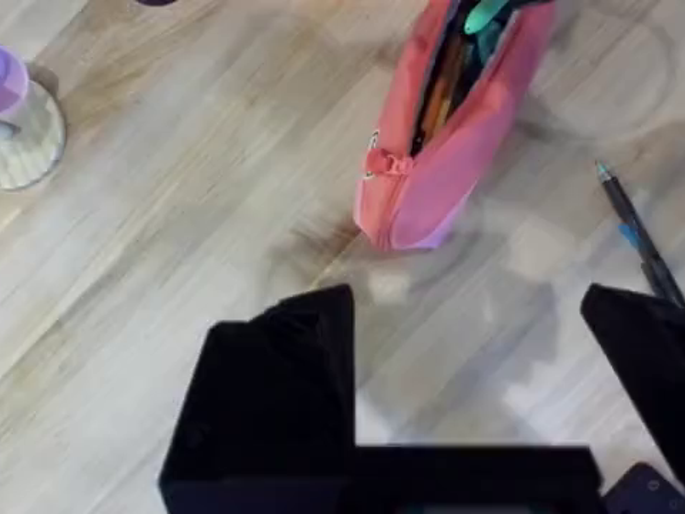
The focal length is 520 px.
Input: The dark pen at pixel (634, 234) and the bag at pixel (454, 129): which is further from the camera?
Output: The dark pen
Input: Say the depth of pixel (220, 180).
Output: Around 451 mm
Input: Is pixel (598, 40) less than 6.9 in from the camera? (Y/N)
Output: N
